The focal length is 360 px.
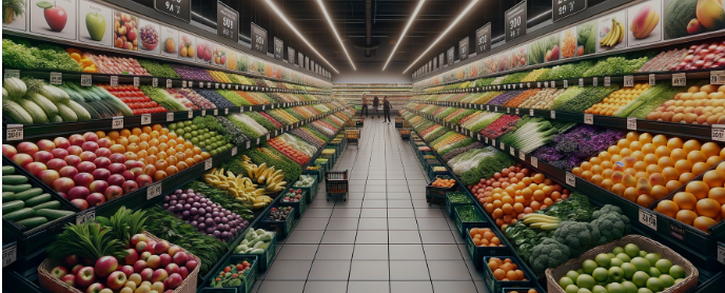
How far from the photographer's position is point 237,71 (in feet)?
25.7

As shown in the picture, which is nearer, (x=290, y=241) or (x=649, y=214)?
(x=649, y=214)

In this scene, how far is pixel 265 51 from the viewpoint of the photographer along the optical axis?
8.66 meters

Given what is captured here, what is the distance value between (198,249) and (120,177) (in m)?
0.85

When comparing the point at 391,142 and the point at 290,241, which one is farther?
the point at 391,142

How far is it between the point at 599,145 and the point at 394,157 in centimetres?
682

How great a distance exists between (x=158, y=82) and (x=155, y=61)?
0.97 meters

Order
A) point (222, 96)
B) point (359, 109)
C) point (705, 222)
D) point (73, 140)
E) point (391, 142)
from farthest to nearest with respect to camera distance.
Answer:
point (359, 109), point (391, 142), point (222, 96), point (73, 140), point (705, 222)

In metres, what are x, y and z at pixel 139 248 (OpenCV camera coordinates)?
(-1.46, 0.66, 2.36)

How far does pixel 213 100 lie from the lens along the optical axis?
5762 mm

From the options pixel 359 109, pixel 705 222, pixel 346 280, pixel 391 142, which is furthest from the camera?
pixel 359 109

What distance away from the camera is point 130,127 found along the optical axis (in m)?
3.67

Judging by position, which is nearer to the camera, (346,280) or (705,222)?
(705,222)

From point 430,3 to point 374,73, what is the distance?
57.1 feet

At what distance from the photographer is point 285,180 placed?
18.9 feet

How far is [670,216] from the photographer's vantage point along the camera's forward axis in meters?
2.26

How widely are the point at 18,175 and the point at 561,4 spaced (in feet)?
18.6

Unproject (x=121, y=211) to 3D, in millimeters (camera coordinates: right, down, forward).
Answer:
(-1583, 426, 2379)

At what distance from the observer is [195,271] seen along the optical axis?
243 centimetres

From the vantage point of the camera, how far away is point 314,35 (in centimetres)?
1973

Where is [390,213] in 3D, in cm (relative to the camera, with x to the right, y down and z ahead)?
(41, 99, 535)

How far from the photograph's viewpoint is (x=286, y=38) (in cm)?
1912

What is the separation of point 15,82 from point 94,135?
2.11 ft
